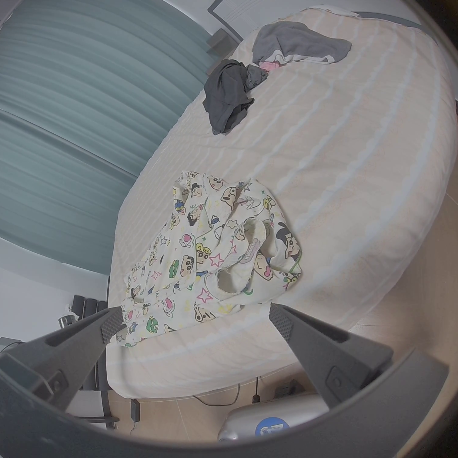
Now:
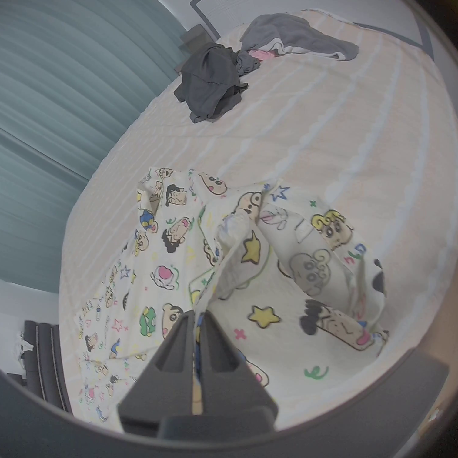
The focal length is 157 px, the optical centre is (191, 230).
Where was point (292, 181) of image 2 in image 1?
[260, 179]
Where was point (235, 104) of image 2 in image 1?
[241, 119]
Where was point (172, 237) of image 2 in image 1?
[193, 216]
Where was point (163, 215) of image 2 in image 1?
[189, 203]
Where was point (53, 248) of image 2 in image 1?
[105, 235]
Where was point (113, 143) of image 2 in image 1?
[156, 145]
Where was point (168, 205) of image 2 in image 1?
[192, 196]
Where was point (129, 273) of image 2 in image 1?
[166, 241]
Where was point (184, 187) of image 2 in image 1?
[201, 185]
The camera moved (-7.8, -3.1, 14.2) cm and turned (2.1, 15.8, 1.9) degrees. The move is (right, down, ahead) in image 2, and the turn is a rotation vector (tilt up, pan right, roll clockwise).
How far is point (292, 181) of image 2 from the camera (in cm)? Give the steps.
Same point in image 1: (260, 179)
Lens distortion: too large to triangulate
Depth by eye ≈ 17.3 cm
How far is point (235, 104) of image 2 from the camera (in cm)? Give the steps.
Same point in image 1: (241, 119)
Lens distortion: too large to triangulate
Depth by eye ≈ 30.0 cm
